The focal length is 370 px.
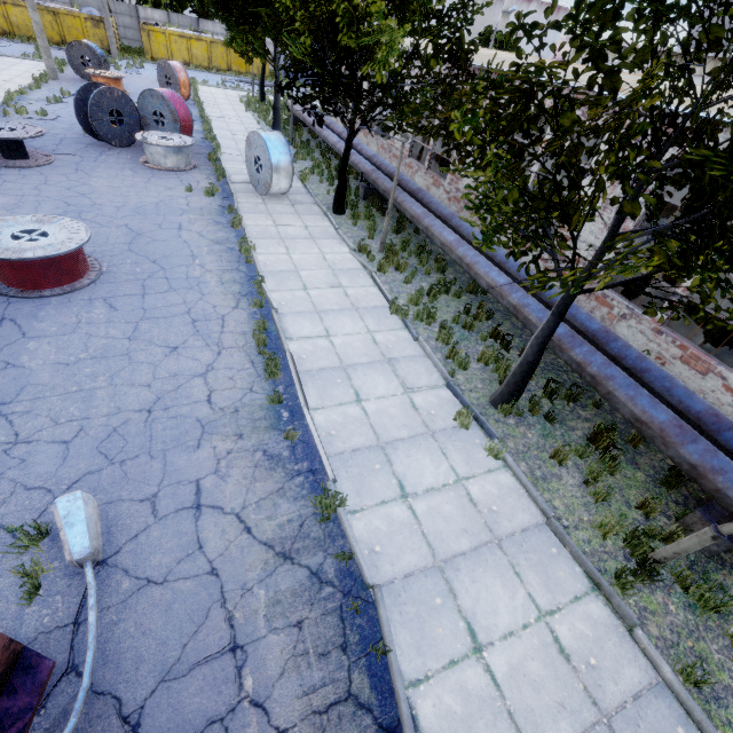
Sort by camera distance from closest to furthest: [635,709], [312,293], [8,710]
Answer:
[8,710]
[635,709]
[312,293]

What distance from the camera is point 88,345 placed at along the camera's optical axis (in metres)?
6.80

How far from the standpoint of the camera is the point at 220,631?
13.0 ft

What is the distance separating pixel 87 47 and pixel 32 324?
2713 cm

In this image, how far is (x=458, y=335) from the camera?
912 centimetres

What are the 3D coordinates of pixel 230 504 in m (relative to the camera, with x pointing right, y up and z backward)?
(-1.87, -1.90, -5.06)

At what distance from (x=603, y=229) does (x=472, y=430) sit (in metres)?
7.11

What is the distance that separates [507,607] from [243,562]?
339 cm

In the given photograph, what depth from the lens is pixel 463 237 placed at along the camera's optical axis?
11422 millimetres

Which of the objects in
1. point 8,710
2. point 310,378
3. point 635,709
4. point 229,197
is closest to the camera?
point 8,710

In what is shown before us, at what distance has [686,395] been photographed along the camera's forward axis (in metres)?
6.62

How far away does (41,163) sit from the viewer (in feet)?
41.3

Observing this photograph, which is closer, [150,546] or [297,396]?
[150,546]

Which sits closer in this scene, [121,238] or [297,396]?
[297,396]

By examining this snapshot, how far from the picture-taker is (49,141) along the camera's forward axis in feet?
47.5

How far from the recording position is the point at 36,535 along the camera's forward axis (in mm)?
4164

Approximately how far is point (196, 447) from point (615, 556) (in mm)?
6502

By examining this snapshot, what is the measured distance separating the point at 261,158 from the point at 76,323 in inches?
353

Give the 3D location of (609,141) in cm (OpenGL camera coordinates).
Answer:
(244, 226, -368)

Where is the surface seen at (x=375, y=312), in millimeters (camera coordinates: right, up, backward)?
(217, 1374, -9258)

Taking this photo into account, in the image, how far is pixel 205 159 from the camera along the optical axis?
52.6 ft

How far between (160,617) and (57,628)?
37.6 inches

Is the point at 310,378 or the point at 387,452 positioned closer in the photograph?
the point at 387,452
